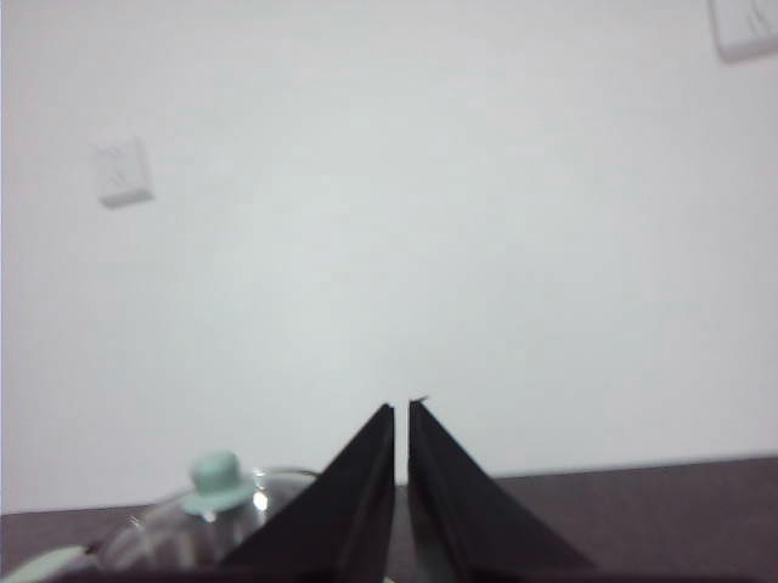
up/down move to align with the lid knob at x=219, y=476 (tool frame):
174 millimeters down
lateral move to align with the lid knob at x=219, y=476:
119 millimeters to the left
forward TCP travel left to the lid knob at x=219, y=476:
190 millimeters
